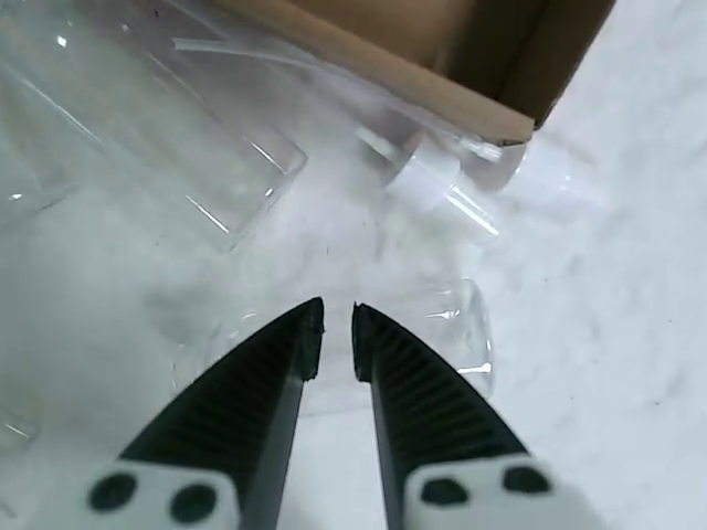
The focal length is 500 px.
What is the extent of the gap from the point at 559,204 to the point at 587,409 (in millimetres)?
85

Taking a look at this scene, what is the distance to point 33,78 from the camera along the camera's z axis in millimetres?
171

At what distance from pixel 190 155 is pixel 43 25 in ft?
0.21

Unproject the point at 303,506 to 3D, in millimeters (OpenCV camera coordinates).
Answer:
(-25, 102, 212)

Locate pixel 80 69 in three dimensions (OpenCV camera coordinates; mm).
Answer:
(-96, -67, 170)

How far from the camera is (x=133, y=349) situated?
0.19 m

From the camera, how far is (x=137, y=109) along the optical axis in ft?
0.57

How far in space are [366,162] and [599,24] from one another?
0.08 metres

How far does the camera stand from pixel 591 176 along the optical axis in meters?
0.18

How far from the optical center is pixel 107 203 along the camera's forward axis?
0.18m

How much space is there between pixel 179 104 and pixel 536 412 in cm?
17.9

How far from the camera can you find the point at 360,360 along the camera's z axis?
0.422 ft

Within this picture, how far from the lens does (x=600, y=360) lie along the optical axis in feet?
0.65

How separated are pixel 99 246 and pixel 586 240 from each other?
0.18 metres

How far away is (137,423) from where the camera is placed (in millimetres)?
201

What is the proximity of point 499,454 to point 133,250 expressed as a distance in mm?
152

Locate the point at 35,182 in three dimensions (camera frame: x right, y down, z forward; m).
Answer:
(-0.117, -0.030, 0.179)

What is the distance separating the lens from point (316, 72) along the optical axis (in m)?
0.17
